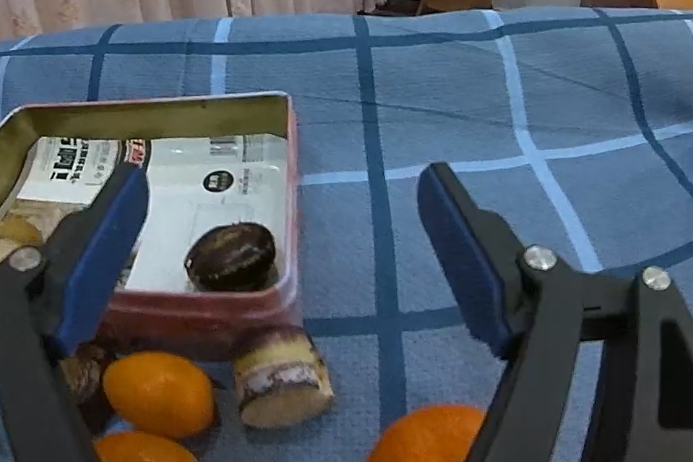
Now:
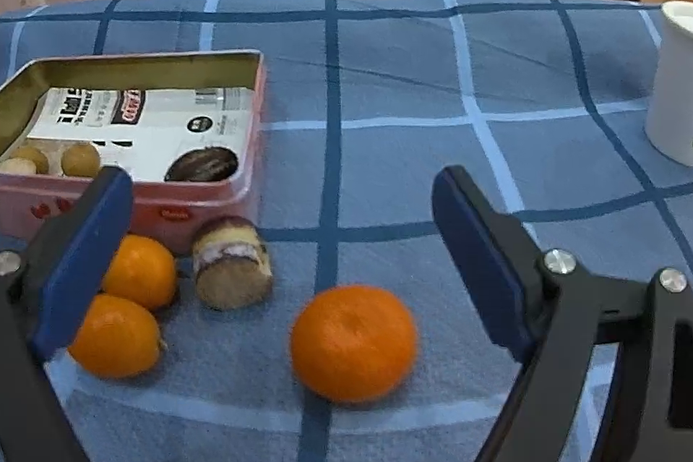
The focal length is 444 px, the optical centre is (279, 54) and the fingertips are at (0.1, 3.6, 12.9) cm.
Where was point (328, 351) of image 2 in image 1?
out of view
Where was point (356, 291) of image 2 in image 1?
[442, 413]
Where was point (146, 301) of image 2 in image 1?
[181, 433]
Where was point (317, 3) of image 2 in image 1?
[345, 29]
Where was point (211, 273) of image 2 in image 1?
[260, 402]
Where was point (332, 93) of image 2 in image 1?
[370, 136]
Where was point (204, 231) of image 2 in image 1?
[246, 345]
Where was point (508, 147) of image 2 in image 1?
[572, 190]
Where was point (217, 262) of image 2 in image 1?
[267, 391]
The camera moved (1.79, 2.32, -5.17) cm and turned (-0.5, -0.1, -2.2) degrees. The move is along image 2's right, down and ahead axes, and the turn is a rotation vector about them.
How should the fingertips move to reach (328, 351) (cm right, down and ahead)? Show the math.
Same point in image 1: out of view, so can't triangulate
Estimated depth ≈ 12.5 cm
Right of the camera ≈ 1.7 cm
Down from the camera ≈ 10.1 cm
Offset = (right, down, depth) - fingertips = (1.7, 10.1, 12.5) - (0.1, 3.6, 12.9) = (1.6, 6.5, -0.4) cm
Between the fingers? no
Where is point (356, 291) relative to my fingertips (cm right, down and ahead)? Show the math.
Same point in image 1: (442, 413)
Lens distortion: too large to triangulate
Estimated depth ≈ 14.6 cm
Right of the camera ≈ 2.8 cm
Down from the camera ≈ 8.8 cm
Offset = (right, down, depth) - fingertips = (2.8, 8.8, 14.6) - (0.1, 3.6, 12.9) = (2.7, 5.2, 1.7) cm
Between the fingers? no
